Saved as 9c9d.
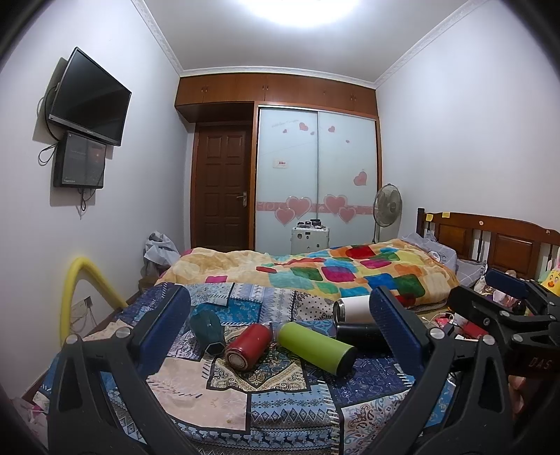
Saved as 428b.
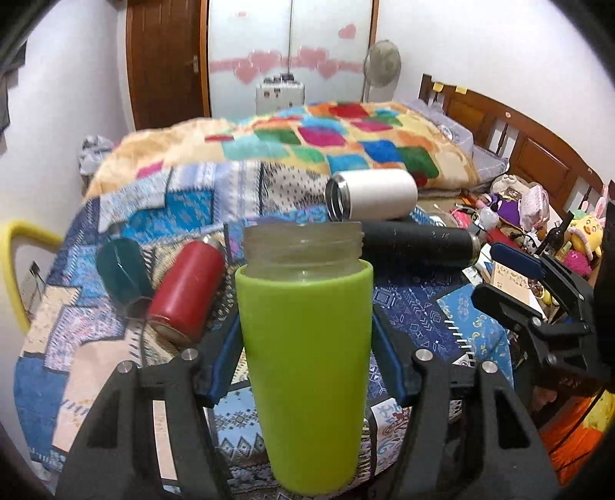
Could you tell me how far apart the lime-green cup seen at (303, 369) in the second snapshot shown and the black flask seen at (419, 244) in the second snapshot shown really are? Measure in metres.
0.236 m.
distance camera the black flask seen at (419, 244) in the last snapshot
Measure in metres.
0.266 m.
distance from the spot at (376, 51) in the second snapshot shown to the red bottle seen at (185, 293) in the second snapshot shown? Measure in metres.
1.911 m.
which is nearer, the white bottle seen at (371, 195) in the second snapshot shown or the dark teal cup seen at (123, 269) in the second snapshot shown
The dark teal cup.
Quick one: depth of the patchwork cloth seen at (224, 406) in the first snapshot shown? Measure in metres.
0.236 m.
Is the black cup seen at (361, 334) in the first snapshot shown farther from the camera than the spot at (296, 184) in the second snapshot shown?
No.
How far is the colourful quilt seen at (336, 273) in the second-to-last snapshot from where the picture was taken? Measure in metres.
1.005 m.
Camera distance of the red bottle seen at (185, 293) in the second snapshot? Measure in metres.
0.204 m.
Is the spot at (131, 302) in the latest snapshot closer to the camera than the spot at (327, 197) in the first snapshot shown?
Yes.
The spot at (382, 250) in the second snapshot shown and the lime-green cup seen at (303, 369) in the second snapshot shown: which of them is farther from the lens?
The spot at (382, 250) in the second snapshot shown.
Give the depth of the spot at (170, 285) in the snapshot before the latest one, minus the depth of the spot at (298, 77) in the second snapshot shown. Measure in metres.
-0.892 m.
